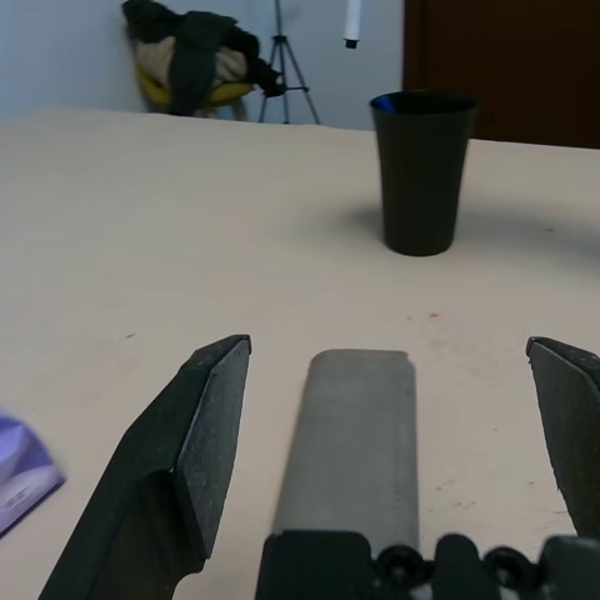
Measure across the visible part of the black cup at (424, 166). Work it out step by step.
True size ≈ 13.2 cm
Endpoints: (424, 91), (424, 255)
Apparent size = 255 − 91 = 164 px
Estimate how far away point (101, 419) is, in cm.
27.2
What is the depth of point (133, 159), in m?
0.670
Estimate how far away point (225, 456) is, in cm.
10.0
